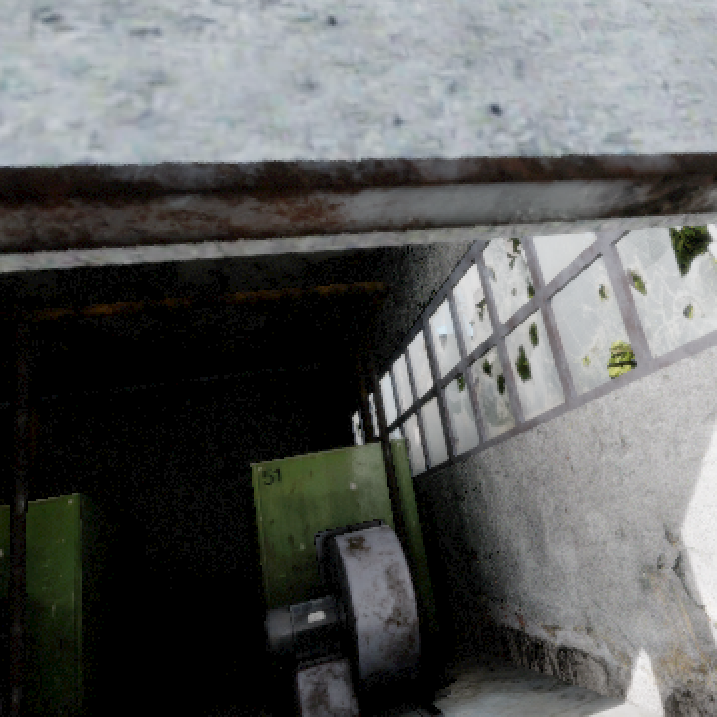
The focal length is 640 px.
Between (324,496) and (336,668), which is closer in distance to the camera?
(336,668)

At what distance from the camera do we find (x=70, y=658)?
7675 millimetres

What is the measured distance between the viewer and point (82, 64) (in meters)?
0.58

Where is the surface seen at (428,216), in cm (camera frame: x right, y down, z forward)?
(8, -16, 67)

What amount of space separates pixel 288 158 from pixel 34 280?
39.5ft

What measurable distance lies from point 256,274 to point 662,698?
9.47 meters

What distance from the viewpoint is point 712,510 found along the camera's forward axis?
446 cm

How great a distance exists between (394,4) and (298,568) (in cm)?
815

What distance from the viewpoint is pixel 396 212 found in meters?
0.65

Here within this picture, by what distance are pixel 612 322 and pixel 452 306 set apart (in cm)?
566

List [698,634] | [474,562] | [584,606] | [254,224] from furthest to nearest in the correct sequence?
[474,562] > [584,606] > [698,634] > [254,224]

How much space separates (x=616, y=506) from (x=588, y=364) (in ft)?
29.0

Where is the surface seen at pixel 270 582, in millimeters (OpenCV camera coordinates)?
(-979, 2605, 8166)

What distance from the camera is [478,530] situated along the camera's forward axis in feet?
30.2

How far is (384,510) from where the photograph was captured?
8597 millimetres

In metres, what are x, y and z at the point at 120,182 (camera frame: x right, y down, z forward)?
(-0.20, -0.15, 0.55)

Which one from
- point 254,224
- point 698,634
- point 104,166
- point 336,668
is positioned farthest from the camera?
point 336,668

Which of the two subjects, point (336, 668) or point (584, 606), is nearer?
point (584, 606)

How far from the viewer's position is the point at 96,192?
1.80 ft

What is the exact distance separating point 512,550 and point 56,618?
5177mm

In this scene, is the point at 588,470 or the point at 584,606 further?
the point at 584,606

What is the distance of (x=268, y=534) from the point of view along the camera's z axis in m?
8.31

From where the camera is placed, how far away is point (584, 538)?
20.7ft
